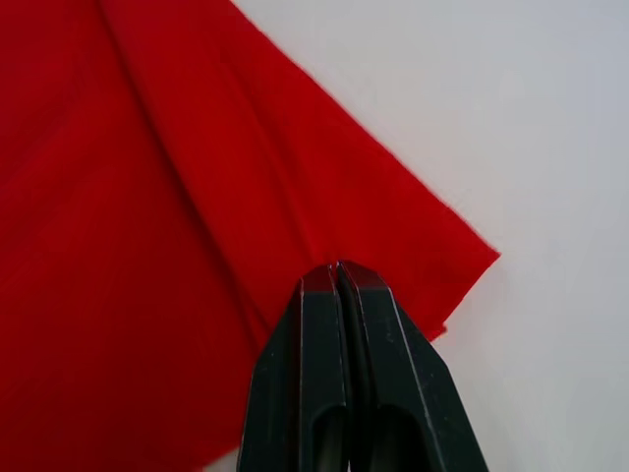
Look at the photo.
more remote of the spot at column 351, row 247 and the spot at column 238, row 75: The spot at column 238, row 75
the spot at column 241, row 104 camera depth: 13 cm
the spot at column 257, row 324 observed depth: 9 cm
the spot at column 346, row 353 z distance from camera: 6 cm
